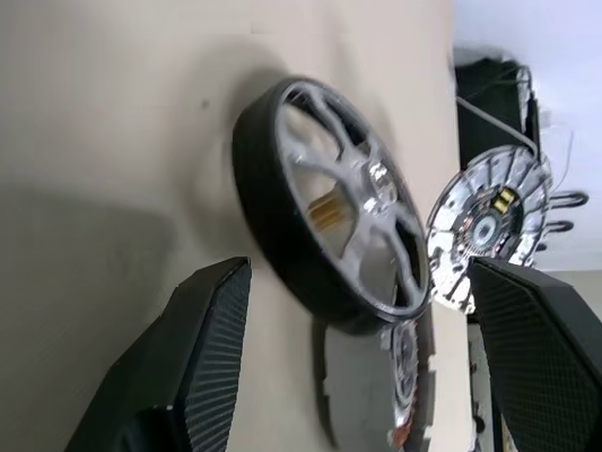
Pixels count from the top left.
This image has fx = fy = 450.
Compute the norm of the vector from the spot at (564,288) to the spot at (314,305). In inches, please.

2.2 inches

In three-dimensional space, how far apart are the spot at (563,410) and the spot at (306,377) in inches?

4.2 inches

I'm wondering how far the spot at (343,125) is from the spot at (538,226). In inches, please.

6.0 inches

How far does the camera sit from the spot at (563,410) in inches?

2.5 inches

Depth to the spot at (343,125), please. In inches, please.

5.9 inches

